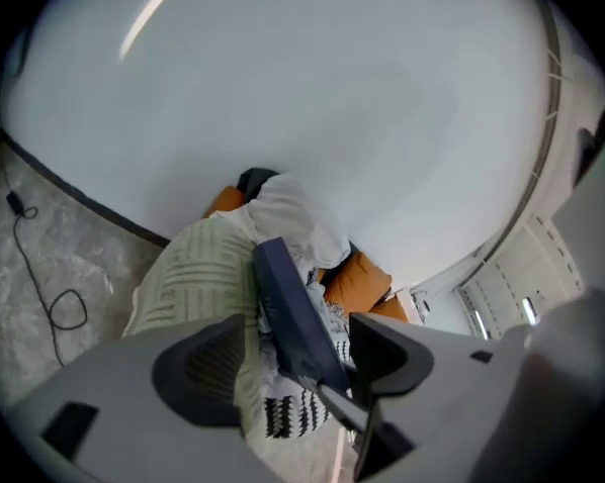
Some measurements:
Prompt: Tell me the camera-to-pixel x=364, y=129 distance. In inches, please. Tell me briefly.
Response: About 14 inches.

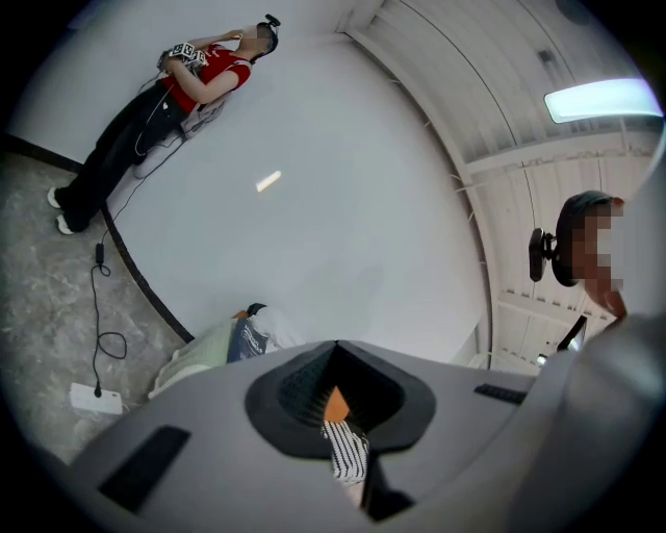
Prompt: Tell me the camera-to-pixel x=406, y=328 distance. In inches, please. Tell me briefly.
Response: About 47 inches.

